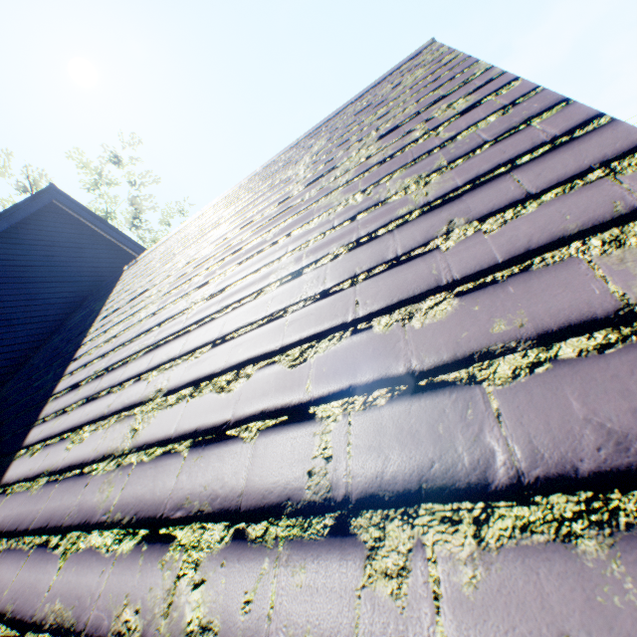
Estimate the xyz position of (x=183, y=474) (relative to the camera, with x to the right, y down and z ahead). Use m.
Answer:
(-0.58, 0.66, 1.36)

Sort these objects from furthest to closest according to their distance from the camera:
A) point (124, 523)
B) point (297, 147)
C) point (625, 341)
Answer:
point (297, 147)
point (124, 523)
point (625, 341)

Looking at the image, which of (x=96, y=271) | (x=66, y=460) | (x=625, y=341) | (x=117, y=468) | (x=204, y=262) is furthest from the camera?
(x=96, y=271)

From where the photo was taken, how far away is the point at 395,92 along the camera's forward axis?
391cm

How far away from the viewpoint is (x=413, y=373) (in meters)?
1.02

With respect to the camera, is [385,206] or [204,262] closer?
[385,206]

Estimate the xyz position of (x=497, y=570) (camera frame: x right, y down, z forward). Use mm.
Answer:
(344, 486, 614)

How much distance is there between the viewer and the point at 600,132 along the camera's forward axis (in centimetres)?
127

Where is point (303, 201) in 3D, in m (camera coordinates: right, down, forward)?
(-0.15, -1.12, 3.06)

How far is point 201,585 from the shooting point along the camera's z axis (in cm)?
96

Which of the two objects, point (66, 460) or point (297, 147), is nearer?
point (66, 460)

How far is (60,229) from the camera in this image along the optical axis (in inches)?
377

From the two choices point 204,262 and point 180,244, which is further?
point 180,244

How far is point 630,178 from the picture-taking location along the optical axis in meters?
1.04

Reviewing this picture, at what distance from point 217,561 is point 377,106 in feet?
15.2

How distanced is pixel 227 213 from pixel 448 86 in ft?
11.4

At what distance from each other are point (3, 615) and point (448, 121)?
370 centimetres

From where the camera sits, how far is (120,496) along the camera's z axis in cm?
152

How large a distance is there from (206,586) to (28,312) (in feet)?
33.6

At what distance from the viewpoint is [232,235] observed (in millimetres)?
3844

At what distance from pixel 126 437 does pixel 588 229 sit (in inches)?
94.3

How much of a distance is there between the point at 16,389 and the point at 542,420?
24.9 feet

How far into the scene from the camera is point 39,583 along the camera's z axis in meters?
1.43
